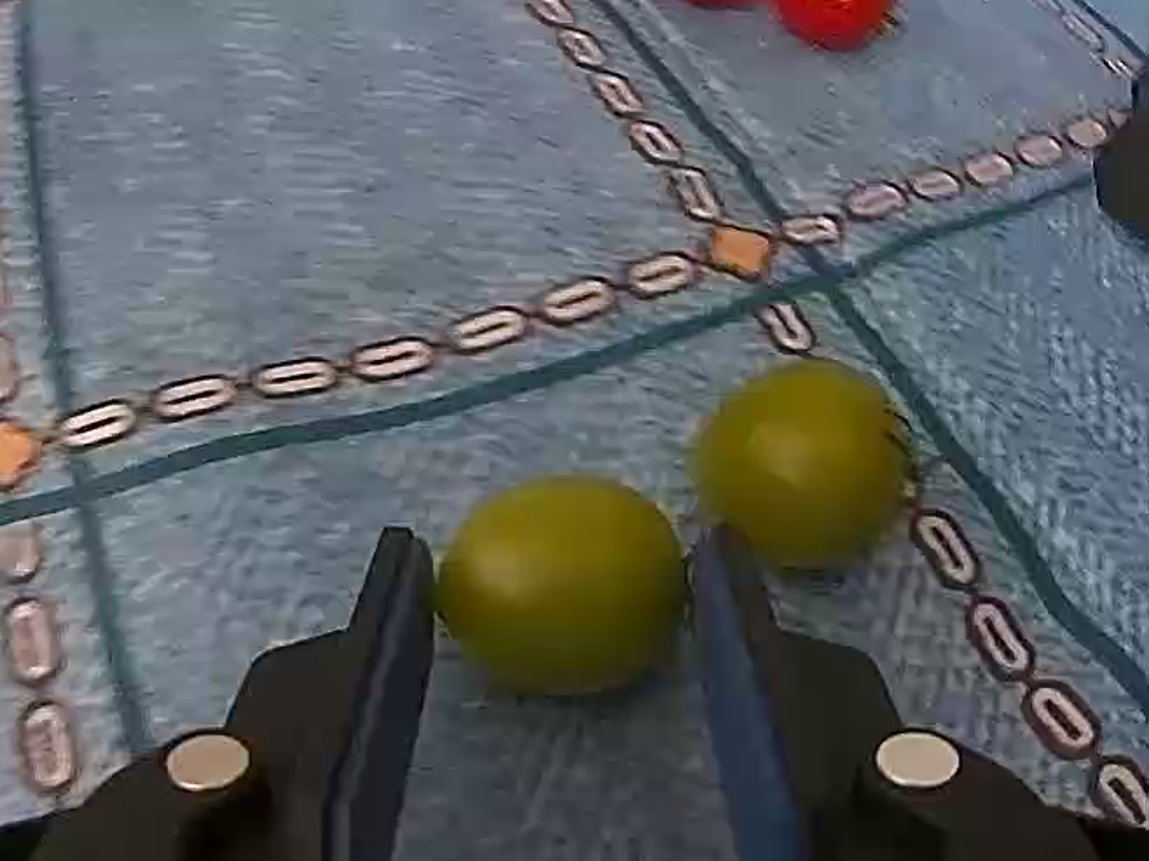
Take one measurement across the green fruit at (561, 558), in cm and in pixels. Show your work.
Real size ~ 2.6 cm
Edges: (561, 475), (561, 694)
Apparent size = 694 - 475 = 219 px
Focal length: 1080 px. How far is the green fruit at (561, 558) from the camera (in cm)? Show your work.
Depth = focal length * real size / apparent size = 1080 * 2.6 / 219 = 12.8 cm
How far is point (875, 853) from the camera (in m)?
0.069
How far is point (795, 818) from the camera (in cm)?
7.2
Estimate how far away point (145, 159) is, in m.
0.190
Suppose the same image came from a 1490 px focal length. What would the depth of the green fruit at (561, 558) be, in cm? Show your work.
Depth = focal length * real size / apparent size = 1490 * 2.6 / 219 = 17.7 cm
